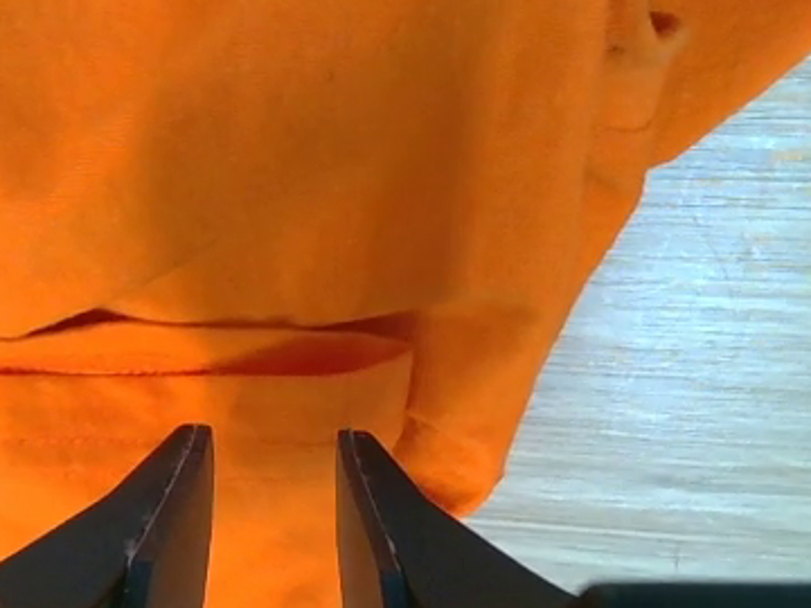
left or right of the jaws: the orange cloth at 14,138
left
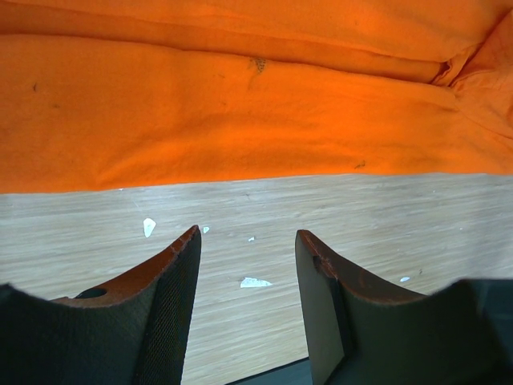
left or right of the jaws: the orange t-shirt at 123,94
left
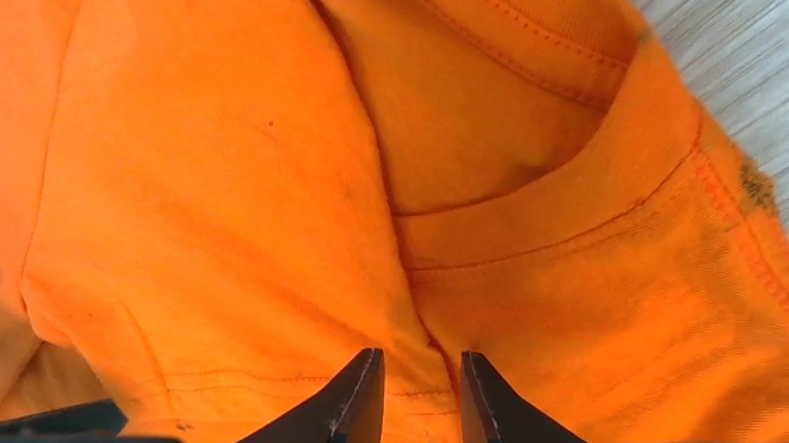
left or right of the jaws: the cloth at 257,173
left
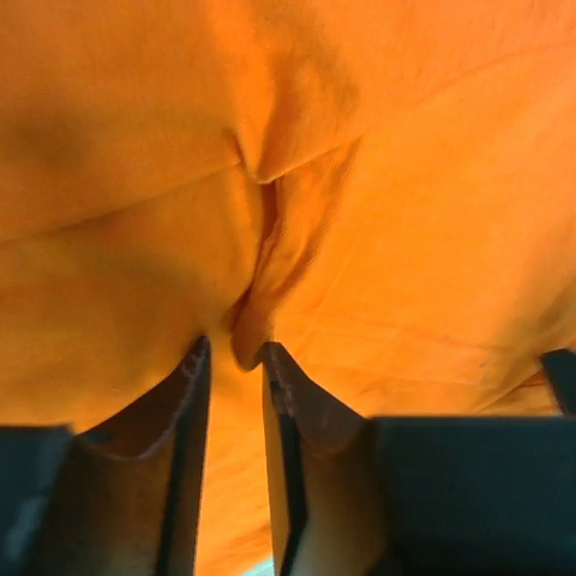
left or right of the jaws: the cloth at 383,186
right
